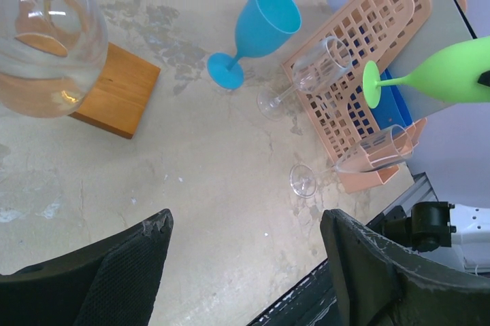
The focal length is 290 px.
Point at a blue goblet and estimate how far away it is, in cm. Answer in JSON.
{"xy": [269, 25], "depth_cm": 39.2}
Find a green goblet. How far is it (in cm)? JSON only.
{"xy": [444, 77], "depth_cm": 37.3}
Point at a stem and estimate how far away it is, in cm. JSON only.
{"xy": [237, 56], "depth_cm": 48.9}
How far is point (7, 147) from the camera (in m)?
0.320
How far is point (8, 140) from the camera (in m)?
0.323
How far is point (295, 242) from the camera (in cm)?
51.0
